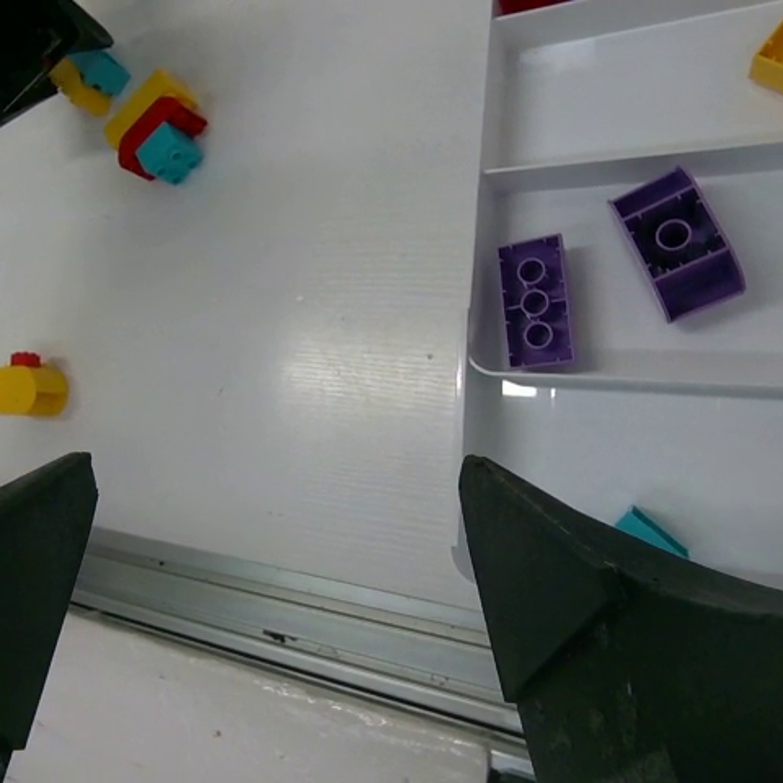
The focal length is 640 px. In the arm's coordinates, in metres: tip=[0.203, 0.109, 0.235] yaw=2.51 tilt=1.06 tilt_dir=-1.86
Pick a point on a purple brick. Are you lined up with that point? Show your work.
Purple brick: pixel (689, 261)
Where the gripper would land if lowered straight down: (505, 456)
Gap right in the picture ≈ 0.087 m
Gap up in the picture ≈ 0.084 m
Picture right, in the arm's axes = (cos(yaw), sin(yaw)) = (cos(2.51), sin(2.51)) = (-0.807, 0.590)
Picture up, in the arm's axes = (-sin(yaw), cos(yaw)) = (-0.590, -0.807)
Move = gap right × picture right + gap up × picture up = 0.087 × (-0.807, 0.590) + 0.084 × (-0.590, -0.807) = (-0.120, -0.016) m
Goal = tip + move = (0.203, 0.109) + (-0.120, -0.016) = (0.083, 0.093) m
Length of the move = √((-0.120)² + (-0.016)²) = 0.121 m
Lined up (within 0.02 m)? 0.121 ≥ 0.02, so no
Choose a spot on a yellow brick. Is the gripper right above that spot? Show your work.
Yellow brick: pixel (160, 85)
Where the gripper would land if lowered straight down: (505, 456)
Gap right in the picture ≈ -0.216 m
Gap up in the picture ≈ 0.251 m
Picture right, in the arm's axes = (cos(yaw), sin(yaw)) = (cos(2.51), sin(2.51)) = (-0.807, 0.590)
Picture up, in the arm's axes = (-sin(yaw), cos(yaw)) = (-0.590, -0.807)
Move = gap right × picture right + gap up × picture up = -0.216 × (-0.807, 0.590) + 0.251 × (-0.590, -0.807) = (0.026, -0.330) m
Goal = tip + move = (0.203, 0.109) + (0.026, -0.330) = (0.229, -0.221) m
Length of the move = √(0.026² + (-0.330)²) = 0.331 m
Lined up (within 0.02 m)? 0.331 ≥ 0.02, so no
